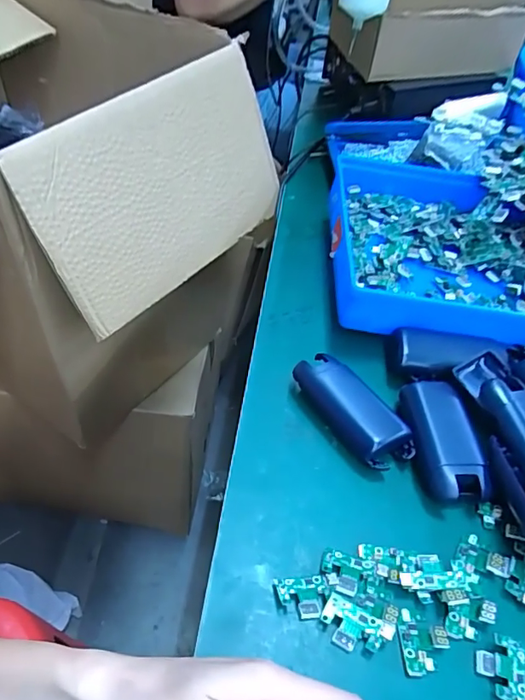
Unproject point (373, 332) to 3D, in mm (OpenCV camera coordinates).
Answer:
(93, -7, 467)

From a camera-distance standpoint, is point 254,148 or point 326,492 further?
point 254,148

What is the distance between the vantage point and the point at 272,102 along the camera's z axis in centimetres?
140.0

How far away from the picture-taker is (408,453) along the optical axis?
1.241 ft

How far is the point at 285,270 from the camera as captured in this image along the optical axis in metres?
0.582

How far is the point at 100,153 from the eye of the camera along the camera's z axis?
1.642 ft

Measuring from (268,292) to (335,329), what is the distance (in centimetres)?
9.0

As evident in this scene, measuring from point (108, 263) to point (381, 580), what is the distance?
0.390 m

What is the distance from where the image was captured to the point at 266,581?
0.980 ft

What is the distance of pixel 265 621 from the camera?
0.921ft

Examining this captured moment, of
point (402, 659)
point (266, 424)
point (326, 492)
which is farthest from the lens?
point (266, 424)

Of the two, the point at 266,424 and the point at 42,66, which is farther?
the point at 42,66

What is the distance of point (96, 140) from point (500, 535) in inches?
19.01

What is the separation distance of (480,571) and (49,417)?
65.3cm

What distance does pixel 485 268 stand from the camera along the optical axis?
0.550 metres

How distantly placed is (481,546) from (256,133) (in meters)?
0.536

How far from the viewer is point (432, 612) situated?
29.6 cm

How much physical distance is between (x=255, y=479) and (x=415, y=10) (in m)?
0.657

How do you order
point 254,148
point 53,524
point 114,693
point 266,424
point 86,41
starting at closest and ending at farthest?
point 114,693, point 266,424, point 254,148, point 86,41, point 53,524

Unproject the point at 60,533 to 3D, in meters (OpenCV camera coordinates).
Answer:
(-0.487, 0.442, 1.040)

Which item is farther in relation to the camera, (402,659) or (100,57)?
(100,57)

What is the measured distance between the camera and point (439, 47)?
790mm

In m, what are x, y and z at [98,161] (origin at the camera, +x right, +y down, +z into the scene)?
(-0.162, -0.172, 0.499)
